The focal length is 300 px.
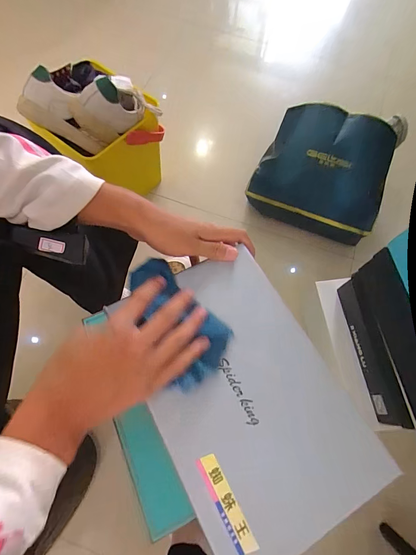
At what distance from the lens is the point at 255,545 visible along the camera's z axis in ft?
0.856

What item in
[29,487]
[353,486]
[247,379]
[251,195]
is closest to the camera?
[29,487]

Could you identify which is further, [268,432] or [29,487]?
[268,432]

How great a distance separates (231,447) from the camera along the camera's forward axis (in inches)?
13.02

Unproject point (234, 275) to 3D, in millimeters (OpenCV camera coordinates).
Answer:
(33, -2, 371)

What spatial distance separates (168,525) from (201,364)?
0.686 ft

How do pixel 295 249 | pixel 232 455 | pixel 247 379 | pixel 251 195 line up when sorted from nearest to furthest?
pixel 232 455 → pixel 247 379 → pixel 251 195 → pixel 295 249

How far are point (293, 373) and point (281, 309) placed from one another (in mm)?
76

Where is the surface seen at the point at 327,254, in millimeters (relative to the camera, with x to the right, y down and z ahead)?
(349, -66, 878)

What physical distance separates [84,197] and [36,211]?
47 millimetres

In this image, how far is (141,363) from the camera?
27.6 centimetres

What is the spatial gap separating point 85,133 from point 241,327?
1.928ft

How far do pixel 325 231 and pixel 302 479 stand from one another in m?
0.684

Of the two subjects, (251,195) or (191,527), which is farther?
(251,195)

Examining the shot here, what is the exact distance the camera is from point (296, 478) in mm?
301

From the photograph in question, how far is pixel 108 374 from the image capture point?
0.873ft

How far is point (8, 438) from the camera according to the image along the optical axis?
234 mm

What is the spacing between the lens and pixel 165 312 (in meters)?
0.310

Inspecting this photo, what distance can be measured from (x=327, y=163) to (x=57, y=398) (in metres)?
0.760

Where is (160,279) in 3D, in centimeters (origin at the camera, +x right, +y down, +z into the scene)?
(-5.4, 0.2, 34.2)

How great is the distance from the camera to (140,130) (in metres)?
0.684

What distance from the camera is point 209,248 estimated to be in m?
0.365

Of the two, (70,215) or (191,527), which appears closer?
(70,215)
